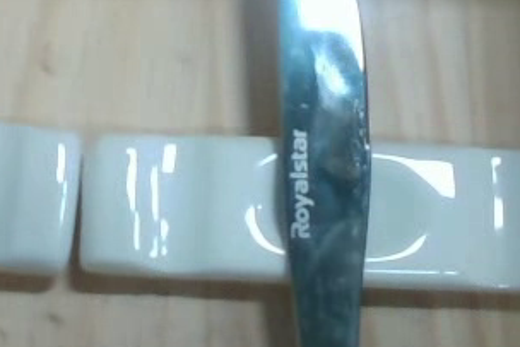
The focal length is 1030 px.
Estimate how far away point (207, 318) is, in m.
0.234
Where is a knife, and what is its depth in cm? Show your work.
Position in the image: (322, 55)
Edges: (285, 220), (367, 218)
Apparent size = sqrt((367 - 285)**2 + (220 - 218)**2) = 82 px
True size ~ 1.8 cm
Depth = focal length * true size / apparent size = 1030 * 1.8 / 82 = 22.6 cm
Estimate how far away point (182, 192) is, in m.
0.231
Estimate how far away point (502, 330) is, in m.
0.239
